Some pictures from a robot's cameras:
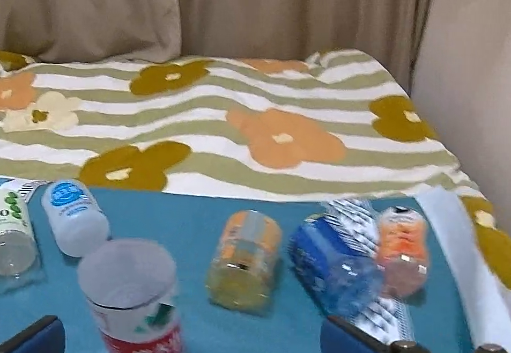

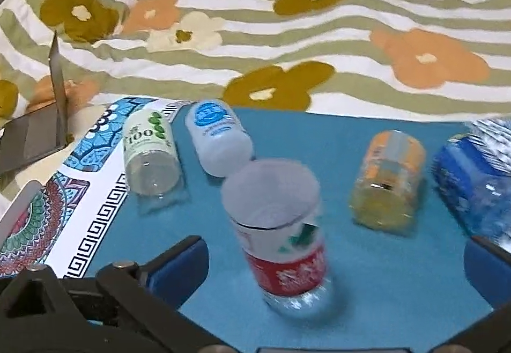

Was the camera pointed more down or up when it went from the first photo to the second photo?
Down.
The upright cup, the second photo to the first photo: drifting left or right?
Left.
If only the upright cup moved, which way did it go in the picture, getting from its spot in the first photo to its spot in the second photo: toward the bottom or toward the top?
Toward the top.
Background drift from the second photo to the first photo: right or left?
Left.
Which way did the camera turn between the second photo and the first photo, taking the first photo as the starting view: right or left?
Left.
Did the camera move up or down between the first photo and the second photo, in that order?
Down.
